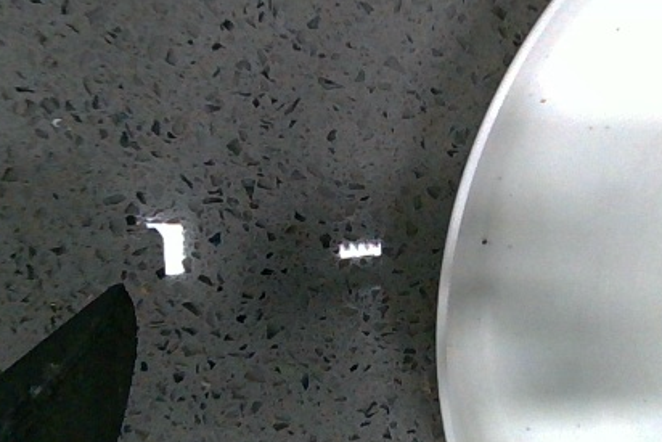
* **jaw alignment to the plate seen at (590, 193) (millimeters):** right: 40 / up: 2
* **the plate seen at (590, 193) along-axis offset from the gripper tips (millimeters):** 30
